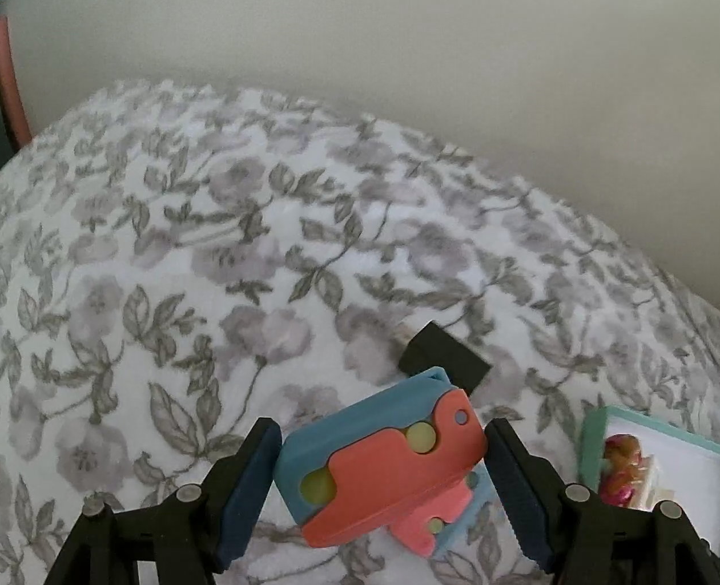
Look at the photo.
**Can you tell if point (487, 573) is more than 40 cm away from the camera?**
nope

